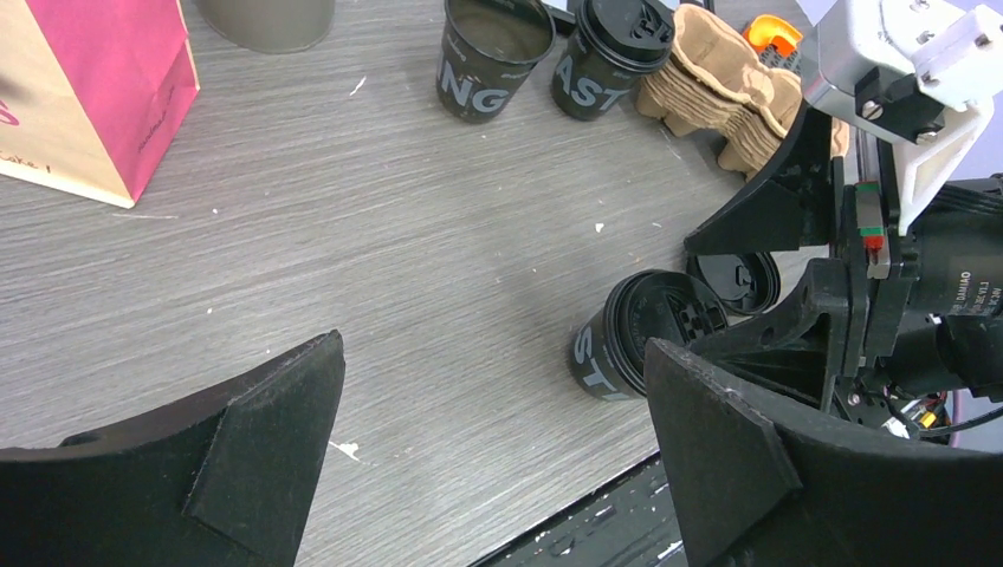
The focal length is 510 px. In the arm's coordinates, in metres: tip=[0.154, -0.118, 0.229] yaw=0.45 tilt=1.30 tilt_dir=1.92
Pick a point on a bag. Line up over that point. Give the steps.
Bag: pixel (98, 79)
Going straight down, the gripper lands at: (385, 437)
Error right in the picture ≈ -0.175 m
Error up in the picture ≈ 0.157 m
Picture right, in the arm's axes = (cos(yaw), sin(yaw)) = (cos(0.45), sin(0.45)) = (0.900, 0.435)
Picture up, in the arm's axes = (-sin(yaw), cos(yaw)) = (-0.435, 0.900)
Move = error right · picture right + error up · picture up = -0.175 · (0.900, 0.435) + 0.157 · (-0.435, 0.900) = (-0.226, 0.065) m
Goal = tip + move = (0.154, -0.118) + (-0.226, 0.065) = (-0.072, -0.053) m
Distance to move = √((-0.226)² + 0.065²) = 0.235 m
Already lined up (within 0.02 m)? 0.235 ≥ 0.02, so no
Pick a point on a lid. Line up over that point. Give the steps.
Lid: pixel (632, 23)
Going straight down, the gripper lands at: (385, 437)
Error right in the picture ≈ 0.156 m
Error up in the picture ≈ 0.325 m
Picture right, in the arm's axes = (cos(yaw), sin(yaw)) = (cos(0.45), sin(0.45)) = (0.900, 0.435)
Picture up, in the arm's axes = (-sin(yaw), cos(yaw)) = (-0.435, 0.900)
Move = error right · picture right + error up · picture up = 0.156 · (0.900, 0.435) + 0.325 · (-0.435, 0.900) = (-0.001, 0.360) m
Goal = tip + move = (0.154, -0.118) + (-0.001, 0.360) = (0.153, 0.242) m
Distance to move = √((-0.001)² + 0.360²) = 0.360 m
Already lined up (within 0.02 m)? 0.360 ≥ 0.02, so no
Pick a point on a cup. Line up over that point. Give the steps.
Cup: pixel (618, 50)
Going straight down, the gripper lands at: (385, 437)
Error right in the picture ≈ 0.143 m
Error up in the picture ≈ 0.295 m
Picture right, in the arm's axes = (cos(yaw), sin(yaw)) = (cos(0.45), sin(0.45)) = (0.900, 0.435)
Picture up, in the arm's axes = (-sin(yaw), cos(yaw)) = (-0.435, 0.900)
Move = error right · picture right + error up · picture up = 0.143 · (0.900, 0.435) + 0.295 · (-0.435, 0.900) = (0.000, 0.328) m
Goal = tip + move = (0.154, -0.118) + (0.000, 0.328) = (0.154, 0.210) m
Distance to move = √(0.000² + 0.328²) = 0.328 m
Already lined up (within 0.02 m)? 0.328 ≥ 0.02, so no
